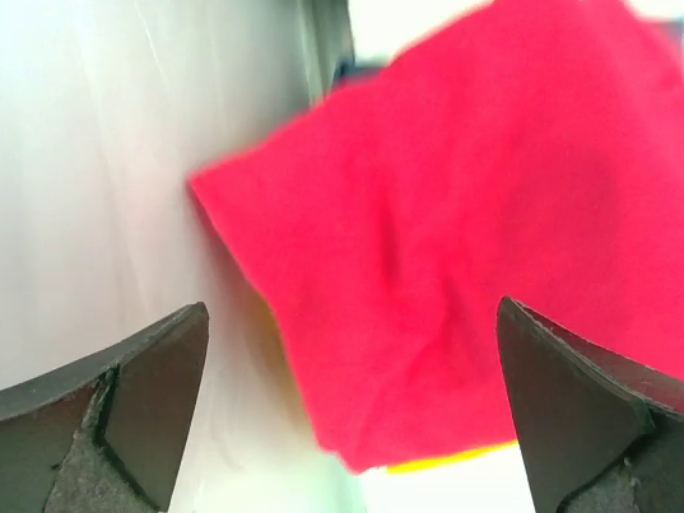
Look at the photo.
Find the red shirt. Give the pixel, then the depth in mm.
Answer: (489, 238), 250 mm
